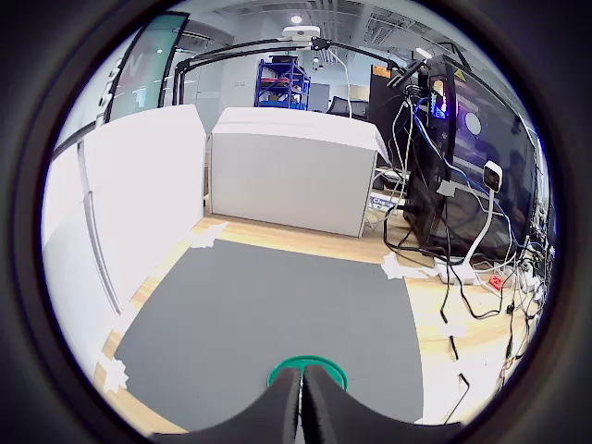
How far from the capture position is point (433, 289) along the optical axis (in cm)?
39.0

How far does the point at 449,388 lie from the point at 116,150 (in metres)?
0.535

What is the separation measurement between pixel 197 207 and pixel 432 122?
0.547m

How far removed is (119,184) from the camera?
25.3cm

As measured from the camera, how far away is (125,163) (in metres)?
0.255

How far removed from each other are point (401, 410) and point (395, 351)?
0.105m

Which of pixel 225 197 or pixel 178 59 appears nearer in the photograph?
pixel 225 197

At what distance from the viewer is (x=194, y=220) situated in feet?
1.697

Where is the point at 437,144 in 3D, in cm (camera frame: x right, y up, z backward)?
(28.5, 17.4, -42.9)

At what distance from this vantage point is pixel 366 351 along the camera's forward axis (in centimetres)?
27.8

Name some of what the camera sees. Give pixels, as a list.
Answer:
- green lid (326, 363)

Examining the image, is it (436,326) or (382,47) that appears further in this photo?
(382,47)

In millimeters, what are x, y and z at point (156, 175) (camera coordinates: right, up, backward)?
(-227, 87, -348)

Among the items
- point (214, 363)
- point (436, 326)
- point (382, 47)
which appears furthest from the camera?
point (382, 47)

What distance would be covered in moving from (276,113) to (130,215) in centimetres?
35.0

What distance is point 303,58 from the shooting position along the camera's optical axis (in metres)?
4.000

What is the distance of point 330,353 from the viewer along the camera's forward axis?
10.86 inches

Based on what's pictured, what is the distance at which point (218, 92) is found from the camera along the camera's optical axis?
3.423 meters
